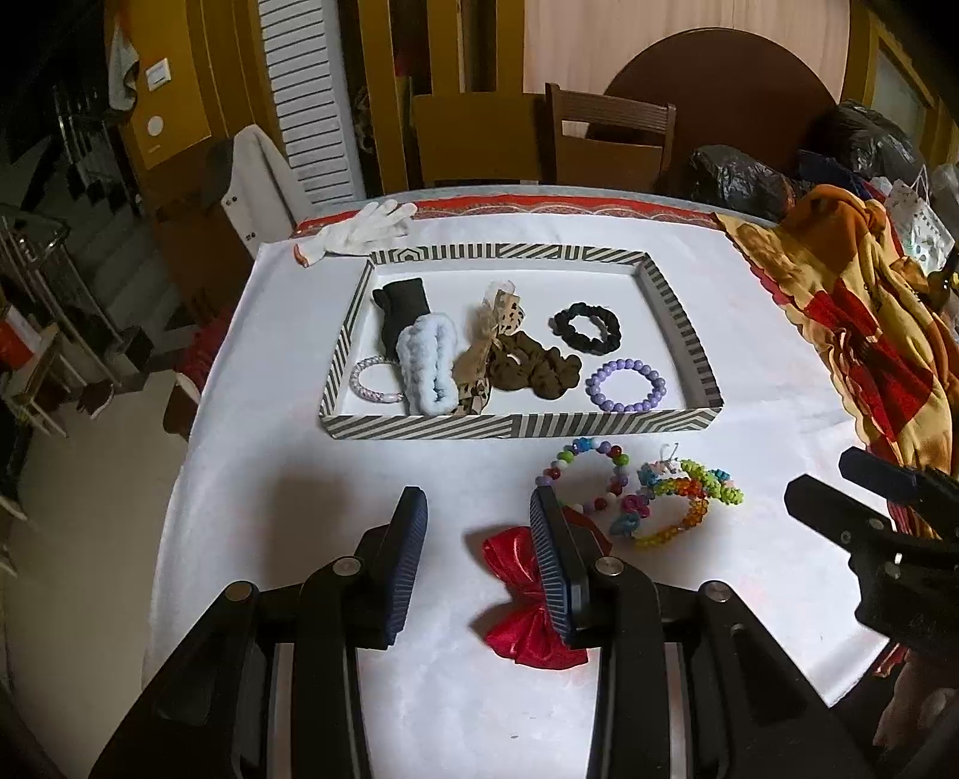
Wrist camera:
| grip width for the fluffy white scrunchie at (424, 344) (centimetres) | 4.3 |
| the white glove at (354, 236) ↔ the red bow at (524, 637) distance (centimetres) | 51.4 |
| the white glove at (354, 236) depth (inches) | 18.4 |
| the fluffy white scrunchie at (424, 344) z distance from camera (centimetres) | 27.2 |
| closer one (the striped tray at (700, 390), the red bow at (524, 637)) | red bow |
